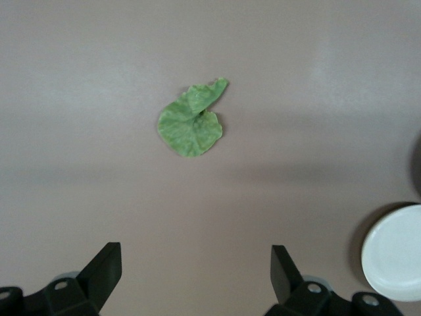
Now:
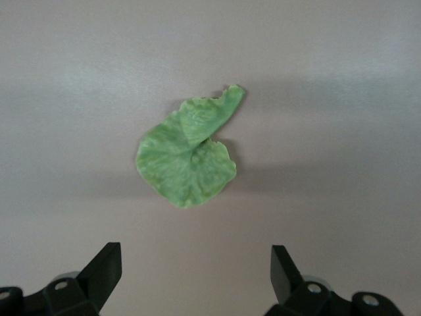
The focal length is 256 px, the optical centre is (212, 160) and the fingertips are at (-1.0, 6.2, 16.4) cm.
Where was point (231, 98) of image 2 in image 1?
[219, 85]
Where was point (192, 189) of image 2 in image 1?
[193, 144]
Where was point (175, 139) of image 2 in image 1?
[184, 111]
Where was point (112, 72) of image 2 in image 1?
[143, 68]
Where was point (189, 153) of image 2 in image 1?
[192, 120]
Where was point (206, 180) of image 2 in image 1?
[203, 139]
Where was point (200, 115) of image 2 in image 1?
[200, 95]
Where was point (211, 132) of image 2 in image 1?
[207, 106]
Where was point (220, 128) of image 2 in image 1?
[212, 104]
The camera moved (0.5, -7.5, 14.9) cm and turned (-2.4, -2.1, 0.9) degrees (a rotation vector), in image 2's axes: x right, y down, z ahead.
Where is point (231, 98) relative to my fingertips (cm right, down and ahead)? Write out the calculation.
In image 1: (219, 85)
Lens distortion: small
With the camera's turn undone = (219, 85) rotated by (2.4, 2.1, -0.9) degrees = (227, 73)
Shift in y = 73 - 98 = -25 px
Pixels from centre = 73 - 160 = -87 px
Depth = (focal length × move down - pixels from centre × move ahead) / shift = (256 × (-7.5) - (-87) × 14.9) / (-25) = (-1920 - (-1296.3)) / (-25) = -623.7 / (-25) = 24.9 cm
Right of the camera = (x - centre x) × depth / focal length = (231 - 212) × 24.9 / 256 = 1.8 cm
Down from the camera = (y - centre y) × depth / focal length = (98 - 160) × 24.9 / 256 = -6.0 cm
From the fingertips = (right, down, depth) - fingertips = (1.8, -6.0, 24.9) - (-1.0, 6.2, 16.4) = (2.8, -12.2, 8.5) cm
Between the fingers? no
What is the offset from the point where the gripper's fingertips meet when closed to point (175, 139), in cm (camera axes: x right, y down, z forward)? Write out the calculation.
In image 1: (184, 111)
Lens distortion: small
With the camera's turn undone = (184, 111) rotated by (2.4, 2.1, -0.9) degrees = (192, 100)
Shift in y = 100 - 139 = -39 px
Pixels from centre = 100 - 160 = -60 px
Depth = (focal length × move down - pixels from centre × move ahead) / shift = (256 × (-7.5) - (-60) × 14.9) / (-39) = (-1920 - (-894)) / (-39) = -1026 / (-39) = 26.3 cm
Right of the camera = (x - centre x) × depth / focal length = (175 - 212) × 26.3 / 256 = -3.8 cm
Down from the camera = (y - centre y) × depth / focal length = (139 - 160) × 26.3 / 256 = -2.2 cm
From the fingertips = (right, down, depth) - fingertips = (-3.8, -2.2, 26.3) - (-1.0, 6.2, 16.4) = (-2.8, -8.4, 9.9) cm
Between the fingers? no
